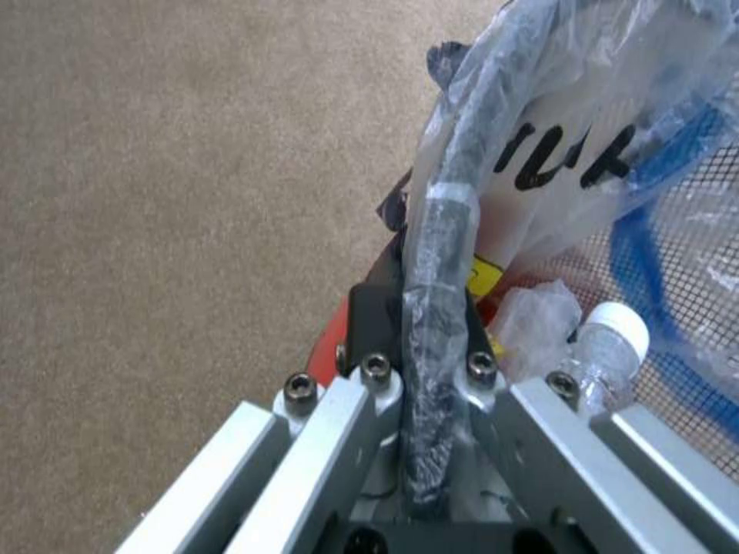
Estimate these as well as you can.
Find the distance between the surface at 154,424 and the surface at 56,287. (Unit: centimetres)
~15.1 cm.
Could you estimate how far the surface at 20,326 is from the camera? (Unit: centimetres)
~36.1 cm.
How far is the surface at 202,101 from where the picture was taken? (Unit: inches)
~21.1 in.
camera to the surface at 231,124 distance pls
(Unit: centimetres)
~53.7 cm.
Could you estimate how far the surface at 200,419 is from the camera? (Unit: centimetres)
~38.0 cm.
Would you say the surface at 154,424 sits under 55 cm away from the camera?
Yes.
